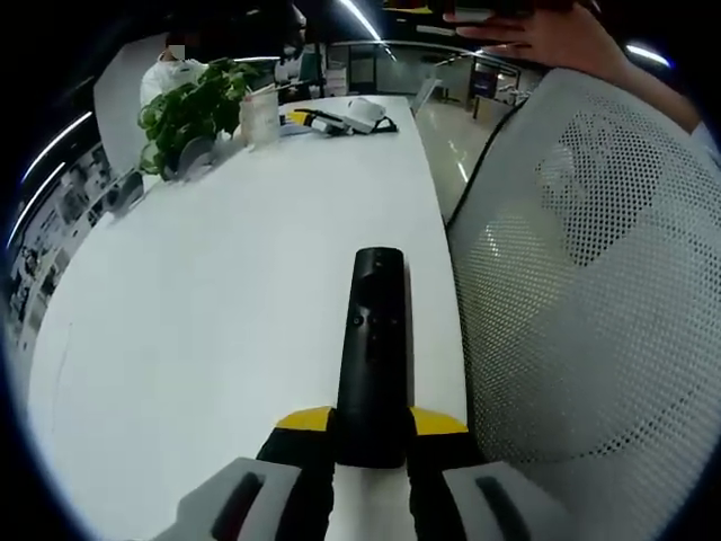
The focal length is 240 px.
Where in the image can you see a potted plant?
(192, 107)

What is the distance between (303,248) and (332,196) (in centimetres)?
9.2

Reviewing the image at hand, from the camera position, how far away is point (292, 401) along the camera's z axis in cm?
12.7

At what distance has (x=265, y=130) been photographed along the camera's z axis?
407 millimetres

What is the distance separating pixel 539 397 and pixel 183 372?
24.1 centimetres

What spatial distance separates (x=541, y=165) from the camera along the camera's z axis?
117 millimetres

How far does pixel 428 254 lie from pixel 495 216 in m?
0.07

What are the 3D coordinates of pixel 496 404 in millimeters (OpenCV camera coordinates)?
(79, 74, 126)

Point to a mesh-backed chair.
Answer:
[586,293]

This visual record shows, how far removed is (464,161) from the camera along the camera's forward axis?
1.98 m

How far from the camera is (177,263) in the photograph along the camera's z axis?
0.20 meters

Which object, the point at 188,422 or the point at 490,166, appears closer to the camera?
the point at 188,422

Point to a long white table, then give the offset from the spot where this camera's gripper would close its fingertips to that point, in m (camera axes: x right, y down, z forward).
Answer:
(225, 293), offset (-0.124, -0.046, 0.053)

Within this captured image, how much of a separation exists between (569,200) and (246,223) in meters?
0.30

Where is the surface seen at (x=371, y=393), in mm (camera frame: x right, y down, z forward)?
(-1, 51, 108)

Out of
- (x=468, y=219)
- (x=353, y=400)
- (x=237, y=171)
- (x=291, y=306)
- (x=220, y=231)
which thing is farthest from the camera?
(x=237, y=171)

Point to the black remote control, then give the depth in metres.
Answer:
(372, 349), 0.121 metres

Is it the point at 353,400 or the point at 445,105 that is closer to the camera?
the point at 353,400

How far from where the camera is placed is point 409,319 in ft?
0.53

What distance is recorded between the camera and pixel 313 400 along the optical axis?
128mm

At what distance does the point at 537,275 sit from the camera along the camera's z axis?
0.12 meters
